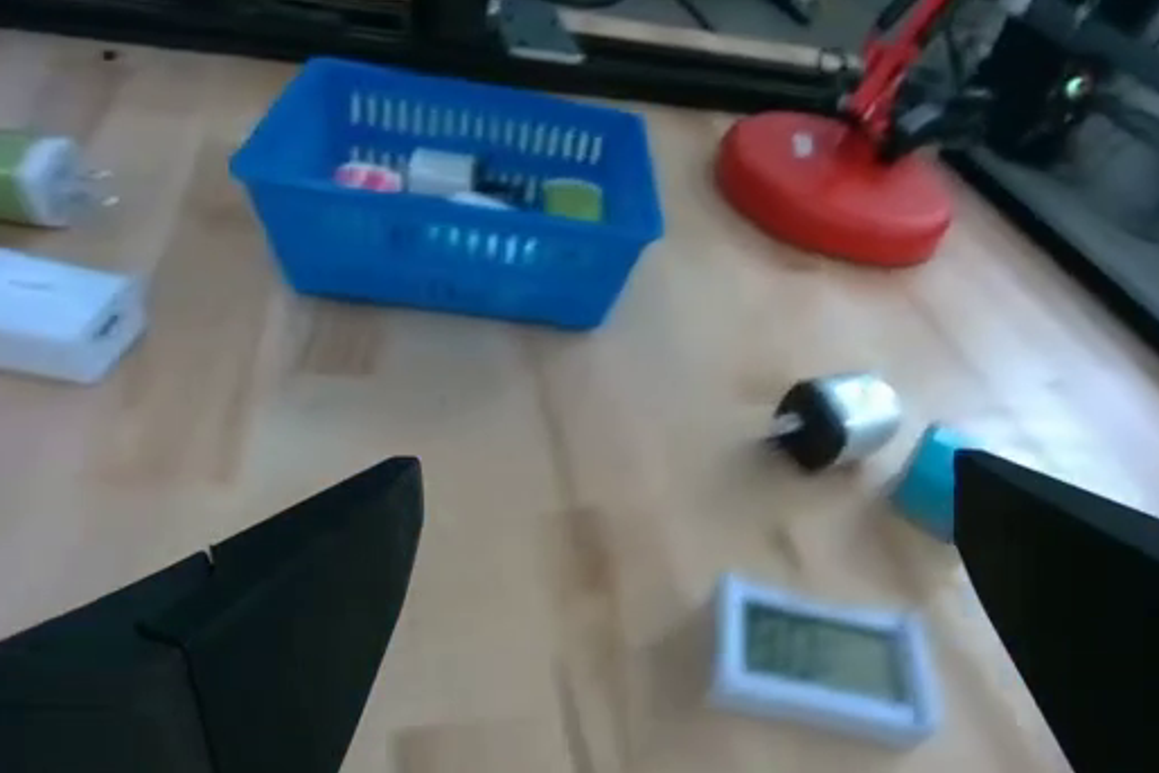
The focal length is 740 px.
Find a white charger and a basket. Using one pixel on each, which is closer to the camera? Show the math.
White charger: at (23, 314), depth ≈ 22.4 cm
Basket: at (370, 246), depth ≈ 27.2 cm
Compare the depths: 22.4 < 27.2
Answer: white charger
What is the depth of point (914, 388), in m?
0.334
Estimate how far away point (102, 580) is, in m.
0.191
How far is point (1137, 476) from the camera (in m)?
0.320
